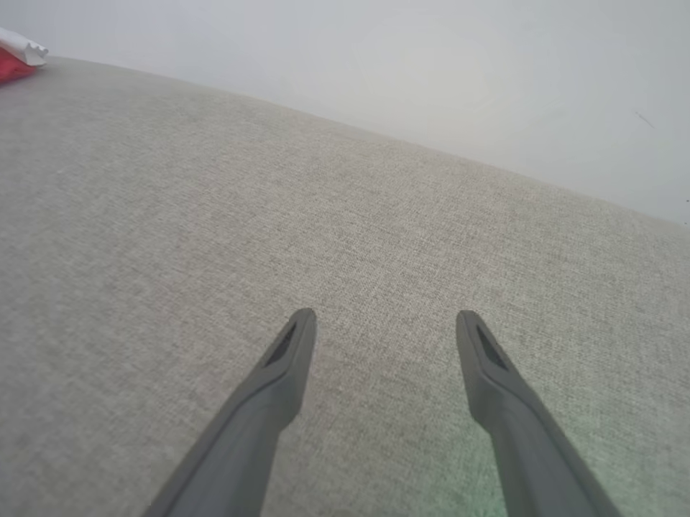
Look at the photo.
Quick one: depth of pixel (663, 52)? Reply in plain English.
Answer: Roughly 27.2 centimetres.
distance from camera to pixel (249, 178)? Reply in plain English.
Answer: 19.6 centimetres from the camera.
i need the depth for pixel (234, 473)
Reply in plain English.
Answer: Roughly 6.6 centimetres from the viewpoint.
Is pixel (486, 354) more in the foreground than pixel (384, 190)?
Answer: yep
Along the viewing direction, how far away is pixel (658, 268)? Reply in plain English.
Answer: Estimated at 15.8 centimetres.
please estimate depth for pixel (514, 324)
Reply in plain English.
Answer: It's about 12.8 centimetres away.
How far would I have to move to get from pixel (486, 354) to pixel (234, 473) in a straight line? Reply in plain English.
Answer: Straight line: 5.9 centimetres.
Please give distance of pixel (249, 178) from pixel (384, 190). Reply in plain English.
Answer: Looks like 7.2 centimetres.
